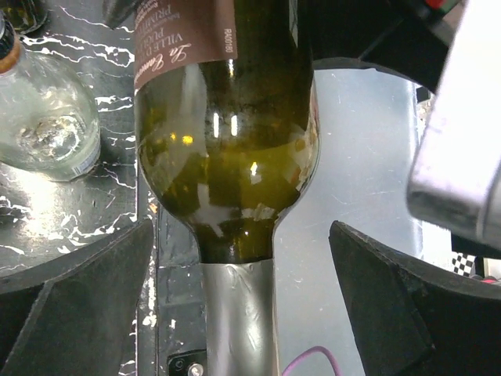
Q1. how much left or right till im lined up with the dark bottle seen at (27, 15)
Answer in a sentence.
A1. The left/right displacement of the dark bottle seen at (27, 15) relative to the tool tip is 22.8 cm to the left.

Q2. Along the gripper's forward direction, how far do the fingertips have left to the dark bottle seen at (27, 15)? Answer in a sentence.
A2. Ignoring sideways offset, the dark bottle seen at (27, 15) is ahead of the fingertips along the approach axis by 26.4 cm.

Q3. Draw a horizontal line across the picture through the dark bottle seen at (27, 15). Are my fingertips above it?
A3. No.

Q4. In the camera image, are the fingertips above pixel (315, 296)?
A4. Yes.

